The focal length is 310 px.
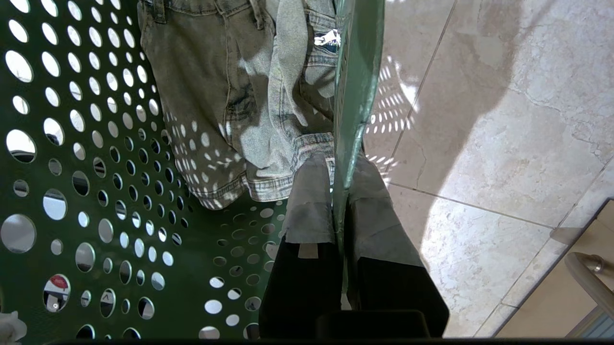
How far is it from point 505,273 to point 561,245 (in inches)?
4.48

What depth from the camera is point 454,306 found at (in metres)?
0.67

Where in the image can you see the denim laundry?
(240,106)

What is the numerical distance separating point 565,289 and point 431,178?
33.4cm

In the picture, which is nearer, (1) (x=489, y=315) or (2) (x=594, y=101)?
(2) (x=594, y=101)

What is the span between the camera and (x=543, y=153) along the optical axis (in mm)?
507

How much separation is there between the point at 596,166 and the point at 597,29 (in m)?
0.22

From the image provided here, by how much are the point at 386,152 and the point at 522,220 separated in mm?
297

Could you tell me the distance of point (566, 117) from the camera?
0.48 m

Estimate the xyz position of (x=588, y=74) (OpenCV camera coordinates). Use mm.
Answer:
(421, -147, 451)

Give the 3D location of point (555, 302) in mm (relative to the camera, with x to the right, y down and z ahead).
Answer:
(474, 249, 575)

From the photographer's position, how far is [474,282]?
0.64 metres

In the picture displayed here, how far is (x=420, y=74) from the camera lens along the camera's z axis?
0.46m

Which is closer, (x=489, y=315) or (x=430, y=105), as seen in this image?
(x=430, y=105)

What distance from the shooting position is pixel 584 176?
1.690ft

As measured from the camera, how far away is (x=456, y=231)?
586 millimetres

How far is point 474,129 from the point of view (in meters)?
0.50
